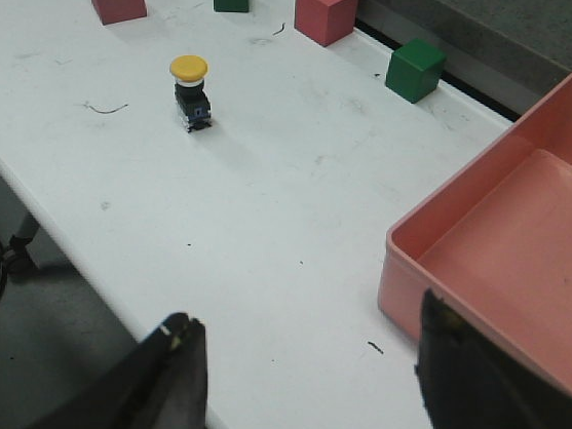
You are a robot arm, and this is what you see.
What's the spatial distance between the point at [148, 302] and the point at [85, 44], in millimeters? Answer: approximately 383 mm
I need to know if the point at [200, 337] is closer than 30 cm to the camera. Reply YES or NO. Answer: YES
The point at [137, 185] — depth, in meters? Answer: approximately 0.522 m
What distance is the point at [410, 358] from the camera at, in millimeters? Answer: approximately 425 mm
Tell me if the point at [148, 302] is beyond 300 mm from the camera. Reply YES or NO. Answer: YES
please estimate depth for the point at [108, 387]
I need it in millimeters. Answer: approximately 83 mm
